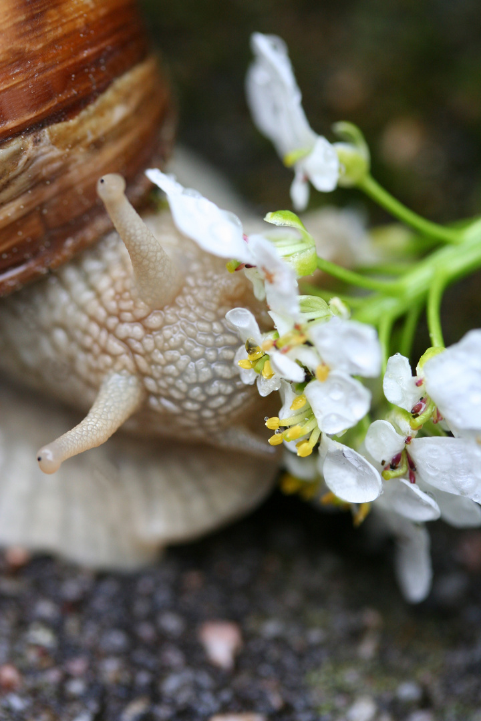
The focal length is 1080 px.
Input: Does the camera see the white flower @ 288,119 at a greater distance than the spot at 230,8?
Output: No
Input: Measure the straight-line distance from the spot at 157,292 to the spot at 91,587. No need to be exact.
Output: Close to 1 inch.
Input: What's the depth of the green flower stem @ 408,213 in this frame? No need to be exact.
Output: It's roughly 3 inches from the lens.
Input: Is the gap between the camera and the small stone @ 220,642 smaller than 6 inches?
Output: Yes
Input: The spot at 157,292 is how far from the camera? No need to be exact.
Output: Close to 3 inches.
